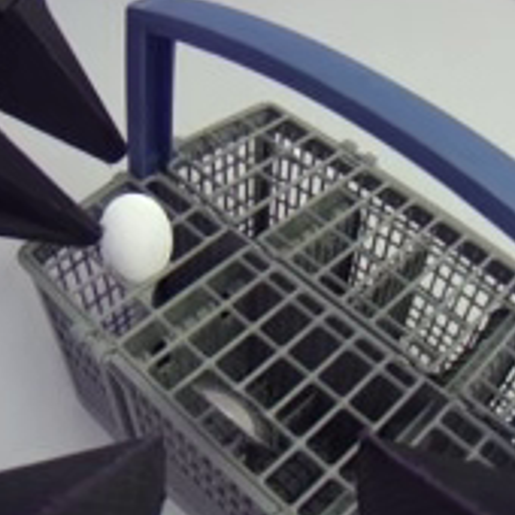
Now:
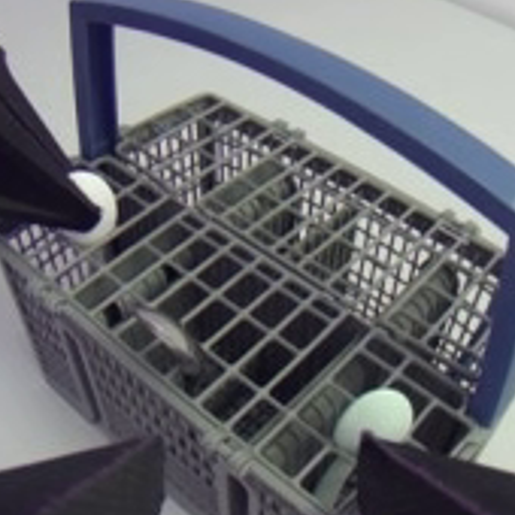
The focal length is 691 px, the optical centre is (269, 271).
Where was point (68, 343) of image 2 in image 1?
[114, 391]
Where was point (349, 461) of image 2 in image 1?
out of view
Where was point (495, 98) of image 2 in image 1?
out of view
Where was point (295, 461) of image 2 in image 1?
out of view
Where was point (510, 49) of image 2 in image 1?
out of view
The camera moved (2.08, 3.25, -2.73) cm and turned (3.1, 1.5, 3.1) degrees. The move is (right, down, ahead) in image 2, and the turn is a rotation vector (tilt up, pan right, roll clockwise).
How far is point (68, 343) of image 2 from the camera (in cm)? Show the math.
In image 1: (114, 391)
Lens distortion: too large to triangulate
Depth ≈ 30.3 cm
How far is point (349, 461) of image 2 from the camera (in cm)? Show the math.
In image 1: out of view, so can't triangulate
Depth ≈ 21.3 cm
